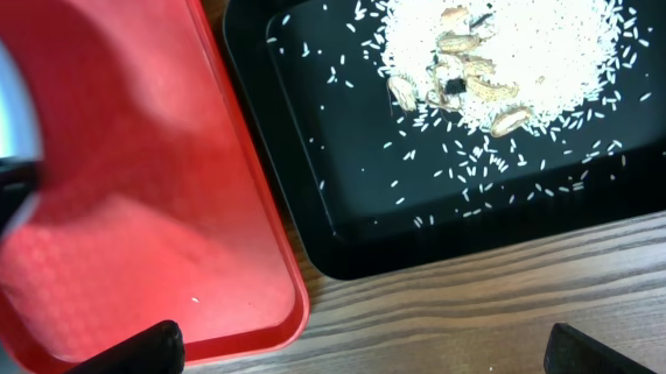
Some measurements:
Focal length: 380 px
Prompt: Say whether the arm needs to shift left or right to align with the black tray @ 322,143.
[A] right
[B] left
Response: B

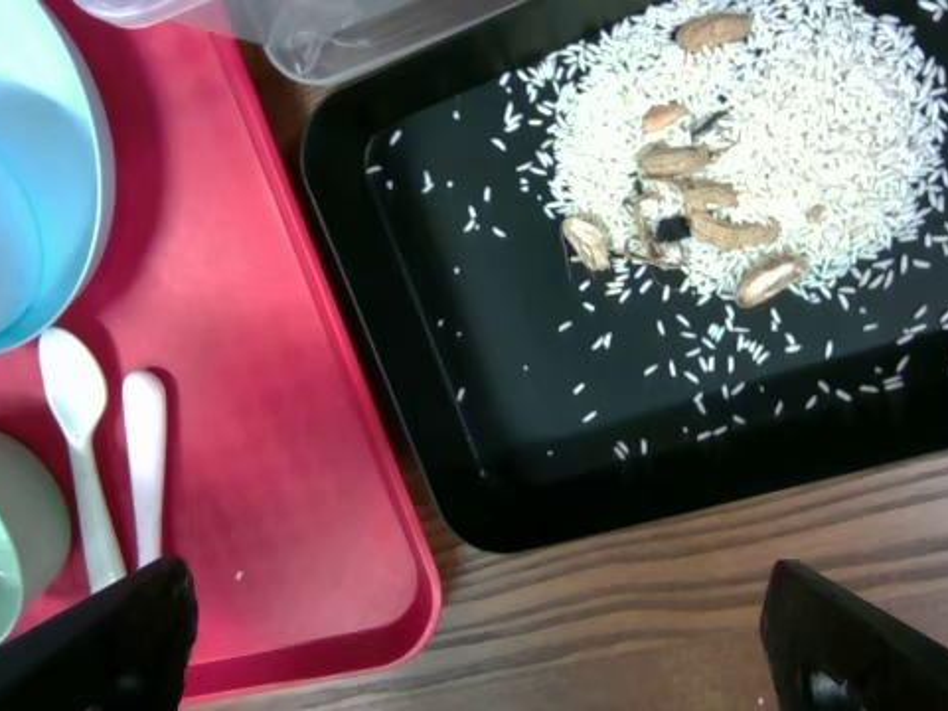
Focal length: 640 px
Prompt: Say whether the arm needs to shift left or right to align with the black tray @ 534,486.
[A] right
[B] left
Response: A

